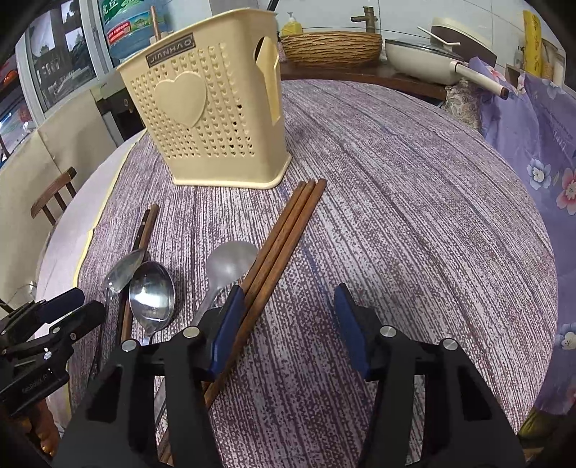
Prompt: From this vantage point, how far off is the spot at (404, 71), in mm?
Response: Approximately 483 mm.

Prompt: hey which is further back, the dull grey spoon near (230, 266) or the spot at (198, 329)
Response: The dull grey spoon near (230, 266).

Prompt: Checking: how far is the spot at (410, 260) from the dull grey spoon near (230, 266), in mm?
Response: Approximately 123 mm.

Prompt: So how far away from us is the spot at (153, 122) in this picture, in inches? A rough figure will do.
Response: Approximately 6 in.

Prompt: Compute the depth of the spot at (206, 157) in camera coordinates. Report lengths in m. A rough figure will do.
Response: Approximately 0.19 m.

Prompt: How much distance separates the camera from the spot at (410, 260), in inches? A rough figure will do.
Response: Approximately 5 in.

